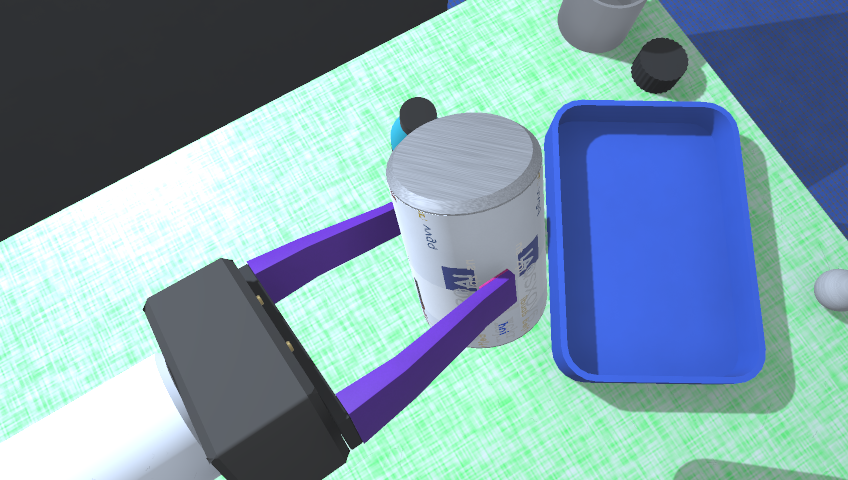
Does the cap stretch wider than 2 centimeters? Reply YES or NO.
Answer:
YES
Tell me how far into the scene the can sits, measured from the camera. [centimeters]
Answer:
26.3 centimeters
